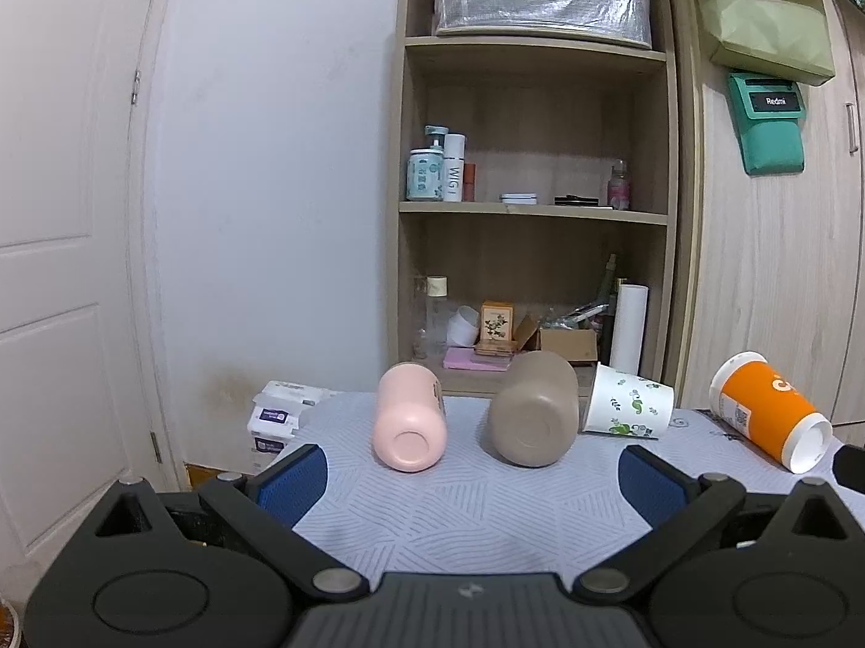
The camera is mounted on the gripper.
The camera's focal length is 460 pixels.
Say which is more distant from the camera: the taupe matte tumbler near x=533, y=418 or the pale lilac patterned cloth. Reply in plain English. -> The taupe matte tumbler sits farther back.
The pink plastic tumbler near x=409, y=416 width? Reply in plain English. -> Around 2.2in, I'd say.
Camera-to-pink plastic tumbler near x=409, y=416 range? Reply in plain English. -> About 13.5in.
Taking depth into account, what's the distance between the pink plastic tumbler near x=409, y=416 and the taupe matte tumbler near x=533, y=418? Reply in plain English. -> 3.8in
